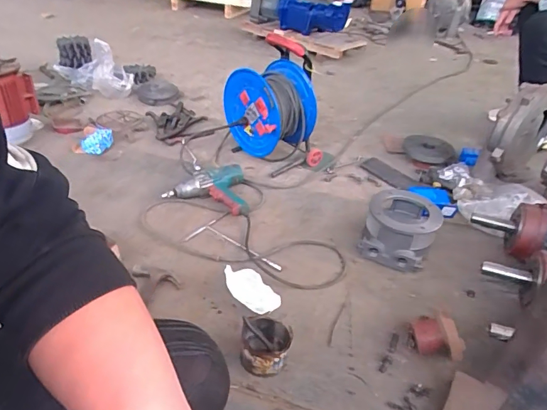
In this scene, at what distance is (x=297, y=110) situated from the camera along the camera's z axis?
4.751 feet

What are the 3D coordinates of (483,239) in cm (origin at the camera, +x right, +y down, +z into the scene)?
(64.2, 10.6, 134.3)

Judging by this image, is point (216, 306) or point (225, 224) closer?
point (216, 306)

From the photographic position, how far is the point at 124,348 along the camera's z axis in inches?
11.55

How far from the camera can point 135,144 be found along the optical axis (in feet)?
5.26

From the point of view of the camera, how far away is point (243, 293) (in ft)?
3.36

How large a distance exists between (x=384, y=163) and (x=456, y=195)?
31.2 centimetres

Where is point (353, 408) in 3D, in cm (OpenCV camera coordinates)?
(15.9, 40.6, 85.2)

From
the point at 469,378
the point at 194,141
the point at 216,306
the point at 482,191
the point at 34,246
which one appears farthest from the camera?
the point at 194,141

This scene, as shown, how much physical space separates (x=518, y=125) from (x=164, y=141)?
3.983 feet

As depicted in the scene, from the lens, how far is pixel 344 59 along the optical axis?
101.12 inches

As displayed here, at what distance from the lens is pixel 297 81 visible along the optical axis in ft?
4.92

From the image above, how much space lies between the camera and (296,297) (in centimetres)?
107.4

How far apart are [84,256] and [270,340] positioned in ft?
2.17

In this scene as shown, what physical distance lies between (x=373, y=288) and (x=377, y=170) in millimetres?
616

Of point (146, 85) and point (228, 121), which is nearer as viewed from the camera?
point (228, 121)

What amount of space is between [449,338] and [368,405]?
0.22 metres

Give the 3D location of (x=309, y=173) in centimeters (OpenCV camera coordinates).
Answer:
(12.8, -11.4, 156.3)

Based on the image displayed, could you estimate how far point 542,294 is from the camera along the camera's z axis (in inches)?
29.27

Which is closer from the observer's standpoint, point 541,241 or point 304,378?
point 304,378

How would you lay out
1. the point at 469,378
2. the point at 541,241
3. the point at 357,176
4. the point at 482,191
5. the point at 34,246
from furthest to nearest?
the point at 357,176 > the point at 482,191 > the point at 541,241 > the point at 469,378 > the point at 34,246

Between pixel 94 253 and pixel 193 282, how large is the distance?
0.74 m

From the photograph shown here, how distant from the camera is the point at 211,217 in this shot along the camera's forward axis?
1.31m
